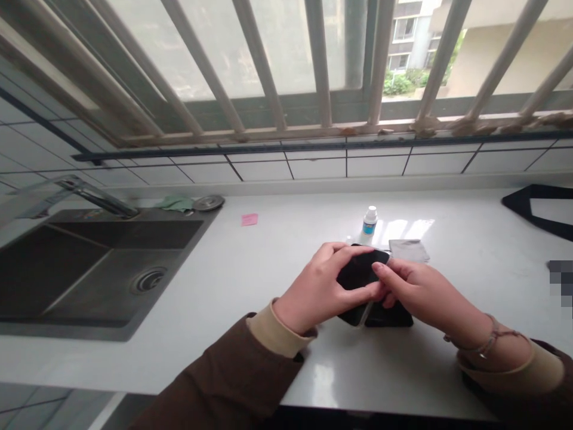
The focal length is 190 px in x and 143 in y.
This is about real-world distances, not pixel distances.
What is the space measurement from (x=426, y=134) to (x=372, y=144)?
11.3 cm

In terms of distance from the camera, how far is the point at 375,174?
475 mm

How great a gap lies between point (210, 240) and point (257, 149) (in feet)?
1.383

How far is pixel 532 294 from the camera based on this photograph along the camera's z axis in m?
0.247

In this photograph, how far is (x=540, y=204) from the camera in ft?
1.034

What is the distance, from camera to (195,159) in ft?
1.832

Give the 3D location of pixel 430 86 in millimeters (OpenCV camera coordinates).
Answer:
(260, -312, 301)

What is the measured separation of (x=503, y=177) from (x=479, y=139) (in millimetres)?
172

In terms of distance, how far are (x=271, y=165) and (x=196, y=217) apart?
0.945ft

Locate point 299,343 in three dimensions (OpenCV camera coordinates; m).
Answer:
(0.018, 0.206, 0.230)

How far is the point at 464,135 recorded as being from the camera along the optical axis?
335 mm

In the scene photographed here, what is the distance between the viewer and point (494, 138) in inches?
12.88

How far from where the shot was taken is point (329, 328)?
287mm

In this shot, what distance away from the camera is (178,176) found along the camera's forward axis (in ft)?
2.045

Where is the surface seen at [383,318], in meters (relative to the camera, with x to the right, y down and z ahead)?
(0.145, 0.209, 0.263)

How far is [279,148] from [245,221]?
0.260 m

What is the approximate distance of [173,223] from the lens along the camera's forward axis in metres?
0.655
